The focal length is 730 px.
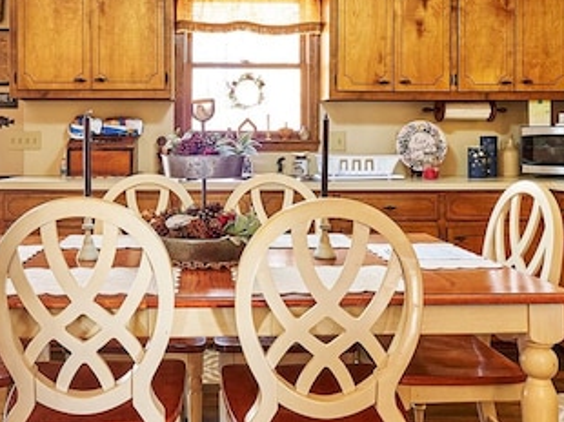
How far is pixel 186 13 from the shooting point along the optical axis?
174 inches

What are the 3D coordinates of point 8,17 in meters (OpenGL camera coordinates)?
(-1.69, 1.20, -4.30)

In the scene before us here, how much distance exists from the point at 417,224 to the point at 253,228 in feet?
7.34

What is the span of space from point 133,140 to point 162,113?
30 centimetres

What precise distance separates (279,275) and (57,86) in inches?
106

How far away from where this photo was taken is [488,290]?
1.88m

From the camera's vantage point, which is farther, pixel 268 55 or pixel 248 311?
pixel 268 55

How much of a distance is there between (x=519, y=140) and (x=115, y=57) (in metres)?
2.66

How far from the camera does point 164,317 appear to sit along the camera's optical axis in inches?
61.0

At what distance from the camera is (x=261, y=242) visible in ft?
5.01

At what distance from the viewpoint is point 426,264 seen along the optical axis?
2205 millimetres

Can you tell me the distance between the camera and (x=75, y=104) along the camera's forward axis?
4.48 m

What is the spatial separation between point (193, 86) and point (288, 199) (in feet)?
6.73

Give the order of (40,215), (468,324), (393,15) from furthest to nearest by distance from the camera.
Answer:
(393,15), (468,324), (40,215)

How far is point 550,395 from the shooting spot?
192 cm

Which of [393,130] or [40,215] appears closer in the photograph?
[40,215]

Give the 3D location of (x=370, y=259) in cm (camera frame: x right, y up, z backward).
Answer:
(26, -15, -227)

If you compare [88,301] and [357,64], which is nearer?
[88,301]

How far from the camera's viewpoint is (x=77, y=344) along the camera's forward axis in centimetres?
156

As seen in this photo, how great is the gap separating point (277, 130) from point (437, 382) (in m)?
2.91

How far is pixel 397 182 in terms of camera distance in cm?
430

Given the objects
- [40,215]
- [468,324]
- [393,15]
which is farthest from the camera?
[393,15]

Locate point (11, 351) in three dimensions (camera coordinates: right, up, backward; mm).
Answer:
(-588, -307, -1535)
